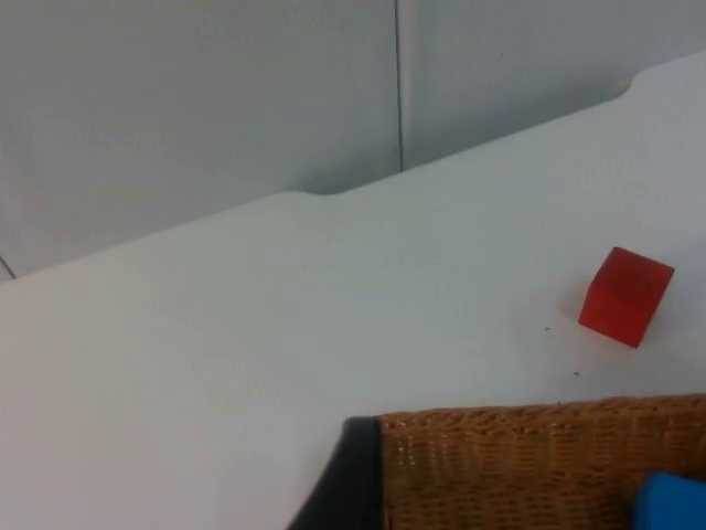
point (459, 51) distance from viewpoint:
26 in
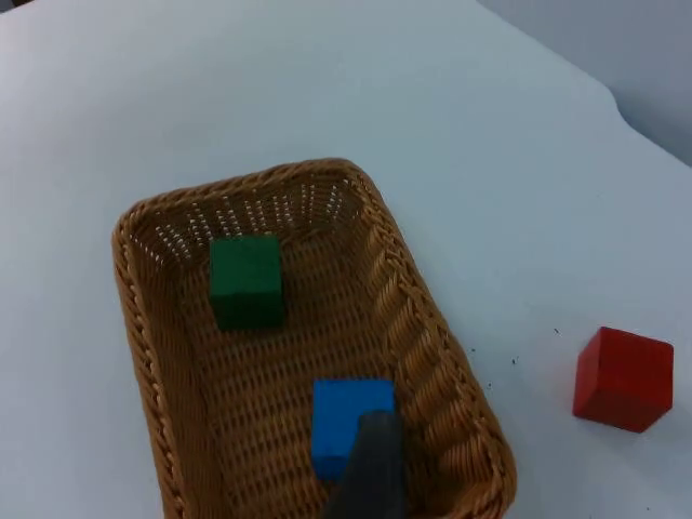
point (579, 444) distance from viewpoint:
18 in
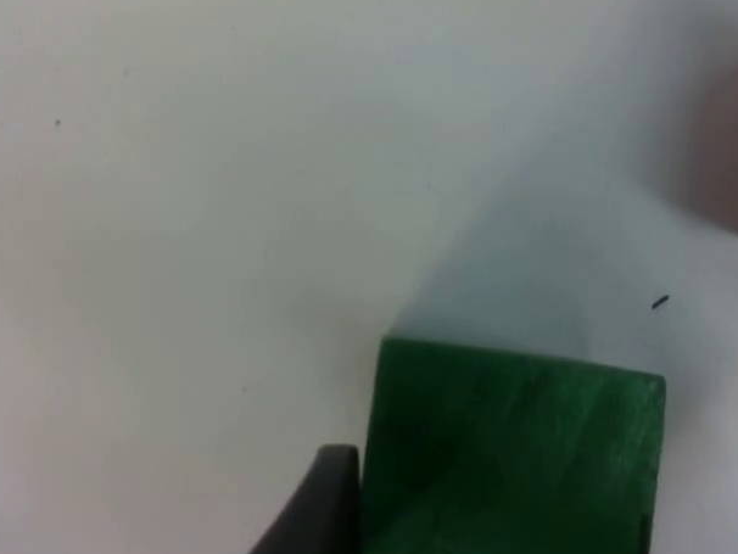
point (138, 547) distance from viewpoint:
7 in
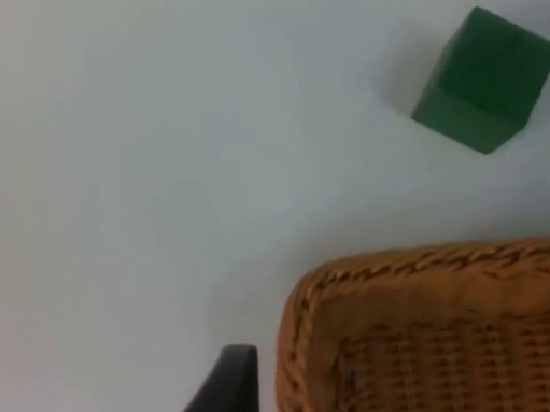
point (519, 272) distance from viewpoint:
12 in
